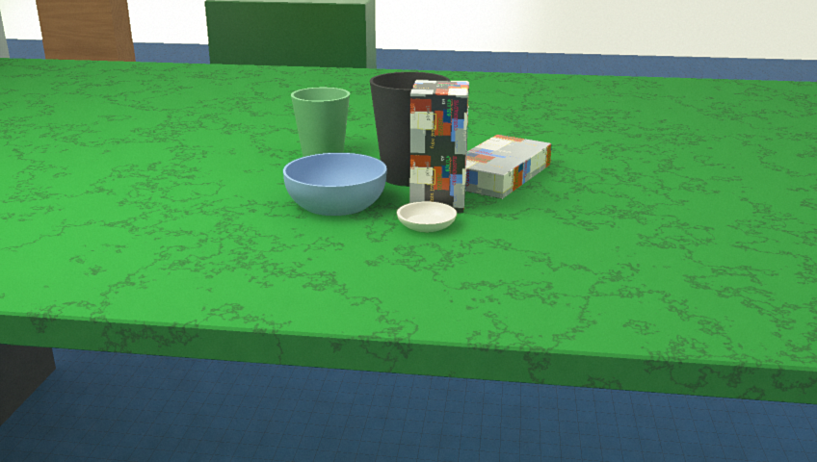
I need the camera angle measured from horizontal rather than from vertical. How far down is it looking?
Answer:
23 deg
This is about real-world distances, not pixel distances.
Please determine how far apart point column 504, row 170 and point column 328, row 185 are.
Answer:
7 inches
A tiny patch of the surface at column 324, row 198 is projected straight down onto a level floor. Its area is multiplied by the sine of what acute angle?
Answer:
12 deg
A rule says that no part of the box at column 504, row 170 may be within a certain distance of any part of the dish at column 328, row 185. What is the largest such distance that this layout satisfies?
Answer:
3 inches
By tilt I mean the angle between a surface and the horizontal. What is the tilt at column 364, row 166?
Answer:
81 deg
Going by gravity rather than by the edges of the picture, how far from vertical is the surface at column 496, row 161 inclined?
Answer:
90 deg
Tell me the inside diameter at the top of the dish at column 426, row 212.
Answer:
2 inches
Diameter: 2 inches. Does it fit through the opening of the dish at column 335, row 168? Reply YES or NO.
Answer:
YES
